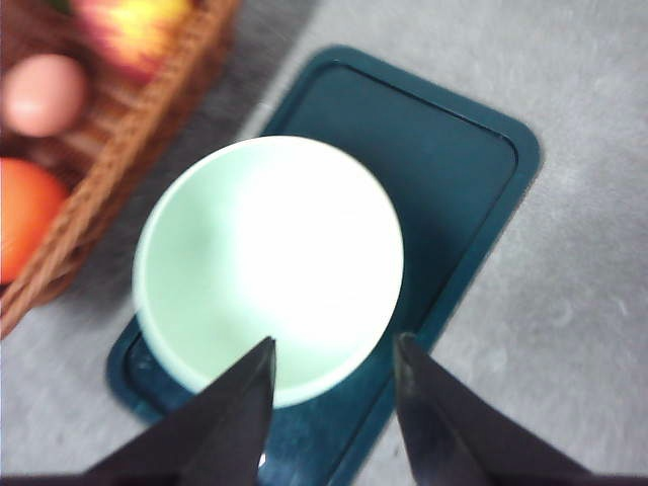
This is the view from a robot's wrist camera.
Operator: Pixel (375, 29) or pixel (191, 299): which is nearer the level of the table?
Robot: Pixel (375, 29)
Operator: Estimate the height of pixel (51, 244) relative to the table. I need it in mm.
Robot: 62 millimetres
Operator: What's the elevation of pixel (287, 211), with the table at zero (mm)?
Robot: 25 millimetres
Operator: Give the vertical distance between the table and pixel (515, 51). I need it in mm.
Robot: 0 millimetres
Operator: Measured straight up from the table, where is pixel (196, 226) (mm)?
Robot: 44 millimetres
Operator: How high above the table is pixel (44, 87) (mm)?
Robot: 45 millimetres
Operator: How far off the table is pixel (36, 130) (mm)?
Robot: 33 millimetres
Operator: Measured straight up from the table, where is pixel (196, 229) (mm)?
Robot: 43 millimetres
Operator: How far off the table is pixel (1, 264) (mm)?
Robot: 56 millimetres
